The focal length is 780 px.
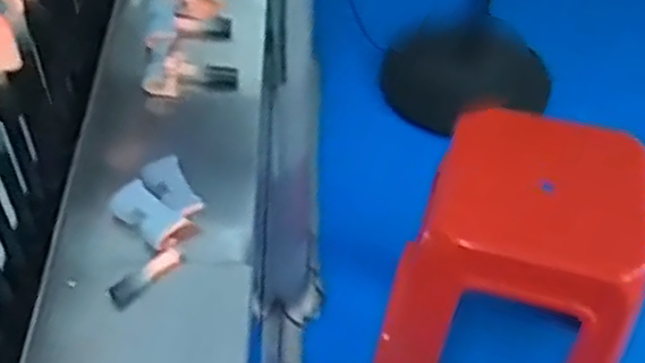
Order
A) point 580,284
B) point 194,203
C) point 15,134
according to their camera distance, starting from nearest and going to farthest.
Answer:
point 15,134 → point 194,203 → point 580,284

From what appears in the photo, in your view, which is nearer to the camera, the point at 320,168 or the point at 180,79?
the point at 180,79

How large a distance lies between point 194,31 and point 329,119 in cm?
88.1

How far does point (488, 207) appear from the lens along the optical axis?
4.059 ft

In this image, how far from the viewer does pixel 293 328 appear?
1639mm

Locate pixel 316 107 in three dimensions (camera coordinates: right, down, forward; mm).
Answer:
(-14, -166, 1763)

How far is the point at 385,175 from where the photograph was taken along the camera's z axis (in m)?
1.879

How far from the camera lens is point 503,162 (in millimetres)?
1244

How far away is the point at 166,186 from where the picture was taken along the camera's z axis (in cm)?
76.4

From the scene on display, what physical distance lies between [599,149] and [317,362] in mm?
773

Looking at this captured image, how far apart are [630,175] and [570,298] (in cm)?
20.8

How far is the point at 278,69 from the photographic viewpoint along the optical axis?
1.167 m

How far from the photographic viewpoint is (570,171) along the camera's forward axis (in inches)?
48.11

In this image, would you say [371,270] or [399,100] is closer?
[371,270]

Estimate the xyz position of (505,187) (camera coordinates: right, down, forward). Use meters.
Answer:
(0.279, 0.010, 1.238)

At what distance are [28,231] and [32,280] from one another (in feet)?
0.147

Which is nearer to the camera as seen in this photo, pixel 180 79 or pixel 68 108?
pixel 68 108

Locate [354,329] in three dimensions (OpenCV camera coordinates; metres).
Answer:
(0.068, 0.326, 1.743)

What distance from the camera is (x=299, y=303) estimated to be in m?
1.699

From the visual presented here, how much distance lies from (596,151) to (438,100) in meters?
0.898

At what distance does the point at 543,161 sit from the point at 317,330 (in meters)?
0.689

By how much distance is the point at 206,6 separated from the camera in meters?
0.977

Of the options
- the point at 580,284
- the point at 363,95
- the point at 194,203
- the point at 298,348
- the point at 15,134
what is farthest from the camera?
the point at 363,95
